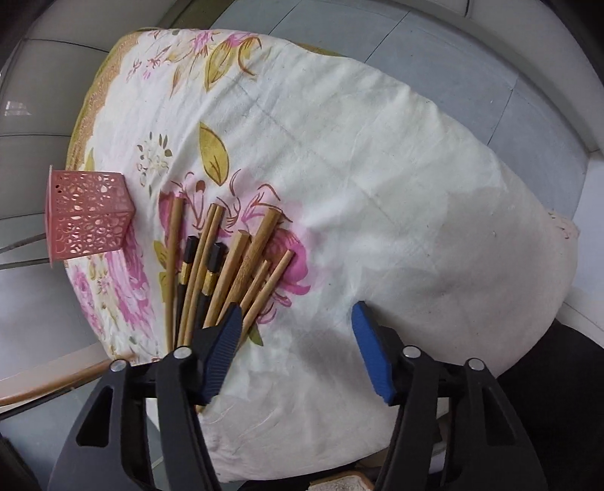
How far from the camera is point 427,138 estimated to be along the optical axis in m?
0.091

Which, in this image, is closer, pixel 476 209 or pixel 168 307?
pixel 476 209

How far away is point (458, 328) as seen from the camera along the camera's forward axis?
96 mm

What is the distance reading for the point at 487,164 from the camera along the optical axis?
8.1cm

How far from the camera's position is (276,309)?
0.142 metres

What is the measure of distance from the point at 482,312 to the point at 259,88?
18.7 cm

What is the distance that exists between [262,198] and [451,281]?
0.114m

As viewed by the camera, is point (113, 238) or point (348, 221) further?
point (113, 238)

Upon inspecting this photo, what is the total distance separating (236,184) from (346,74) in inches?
3.78

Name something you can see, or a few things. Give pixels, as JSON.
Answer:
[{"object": "grey tiled floor", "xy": [491, 75]}]

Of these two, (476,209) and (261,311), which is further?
(261,311)

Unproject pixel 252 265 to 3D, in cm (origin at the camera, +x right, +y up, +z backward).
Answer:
(-2.8, -1.0, -14.1)

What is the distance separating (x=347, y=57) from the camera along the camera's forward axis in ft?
0.332

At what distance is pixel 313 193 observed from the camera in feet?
0.397

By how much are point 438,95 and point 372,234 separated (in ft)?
0.290

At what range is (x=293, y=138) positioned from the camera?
0.396 ft

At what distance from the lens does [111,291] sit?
0.860 feet

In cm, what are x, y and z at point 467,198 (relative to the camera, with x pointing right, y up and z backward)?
(8.1, 2.4, -8.8)
